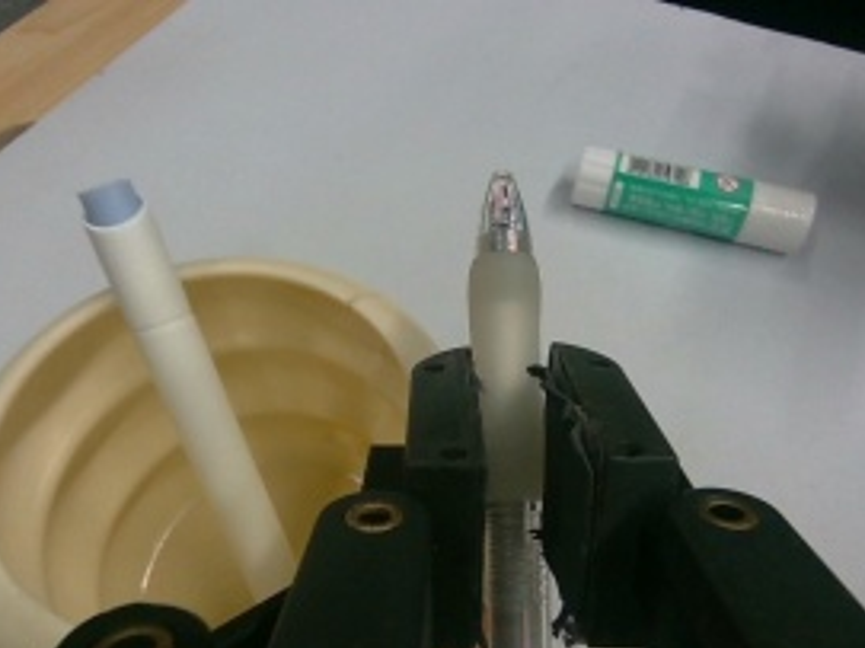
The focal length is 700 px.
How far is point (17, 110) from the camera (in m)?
0.358
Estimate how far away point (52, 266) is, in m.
0.276
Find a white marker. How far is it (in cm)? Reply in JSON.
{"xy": [186, 397], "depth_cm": 14.3}
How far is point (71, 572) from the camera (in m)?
0.165
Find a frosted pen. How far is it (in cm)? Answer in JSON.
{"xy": [505, 343], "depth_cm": 9.7}
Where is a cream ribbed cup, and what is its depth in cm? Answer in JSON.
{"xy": [68, 464], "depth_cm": 15.9}
